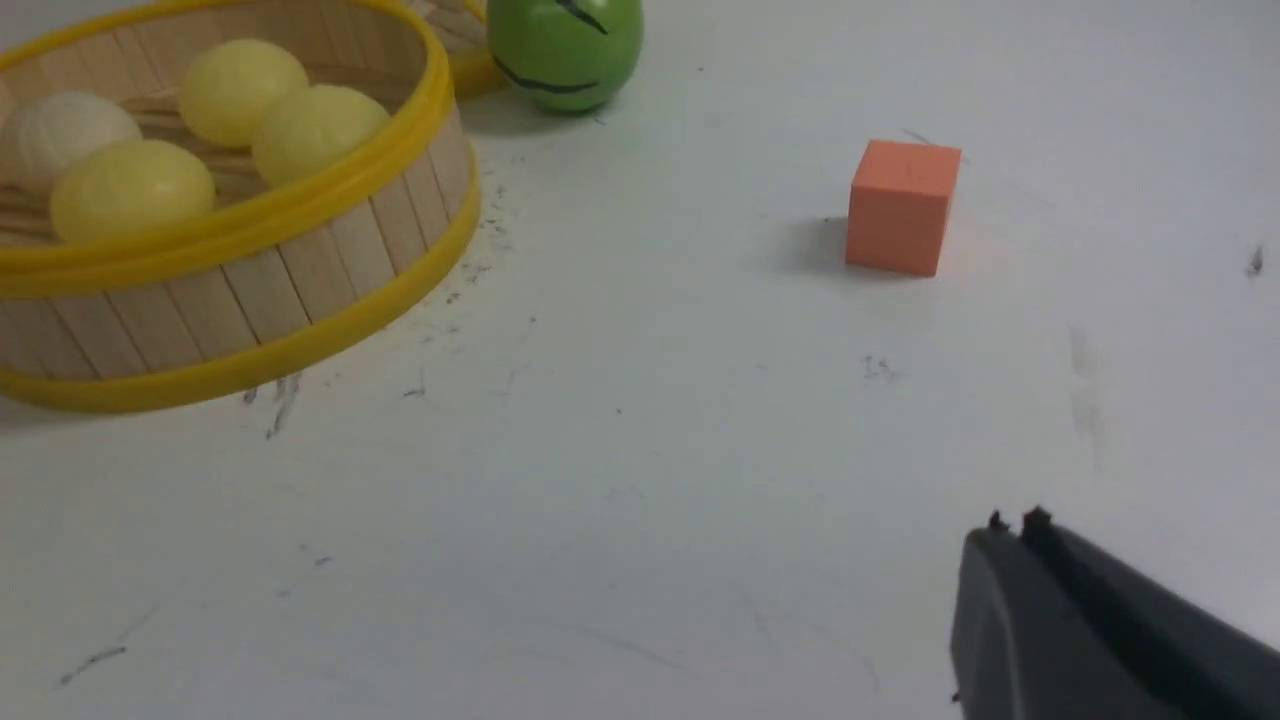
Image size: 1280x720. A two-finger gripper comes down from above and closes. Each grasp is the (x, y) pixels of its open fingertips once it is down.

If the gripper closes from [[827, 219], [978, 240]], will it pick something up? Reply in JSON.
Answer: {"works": true}

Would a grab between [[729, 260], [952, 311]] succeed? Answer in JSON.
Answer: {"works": false, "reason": "misses"}

